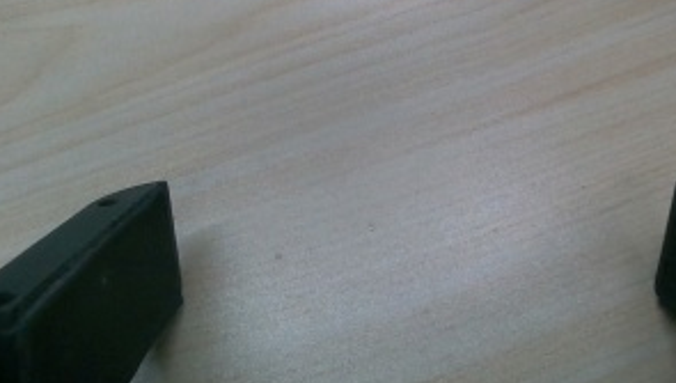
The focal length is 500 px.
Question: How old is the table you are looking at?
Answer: I can't tell from the photo

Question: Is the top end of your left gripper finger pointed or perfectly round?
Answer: Pointed

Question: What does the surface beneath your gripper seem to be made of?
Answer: Wood or wood-look laminate

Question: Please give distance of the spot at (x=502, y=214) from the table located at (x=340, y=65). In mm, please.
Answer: 55

